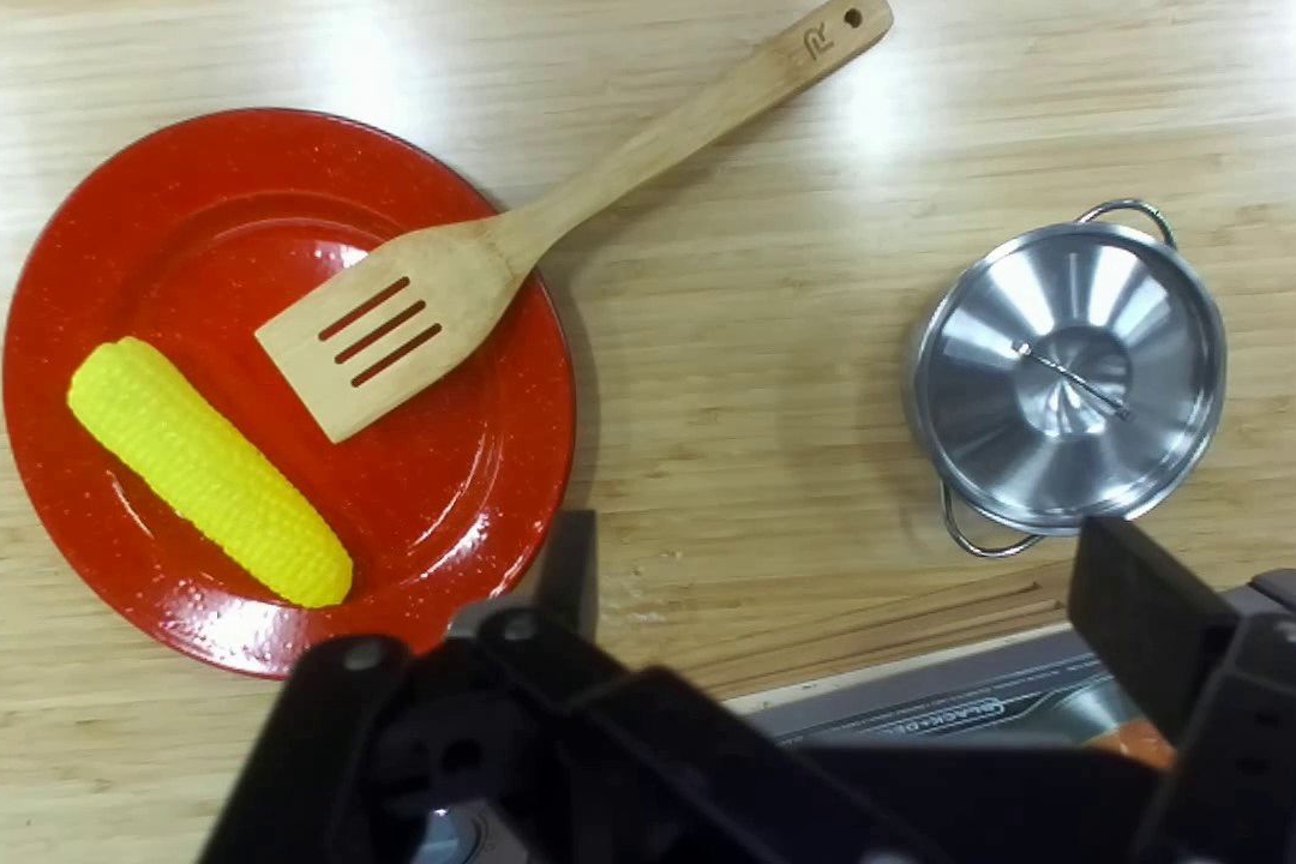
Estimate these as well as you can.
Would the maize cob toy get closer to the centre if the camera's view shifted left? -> Yes.
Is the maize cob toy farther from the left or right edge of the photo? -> Right.
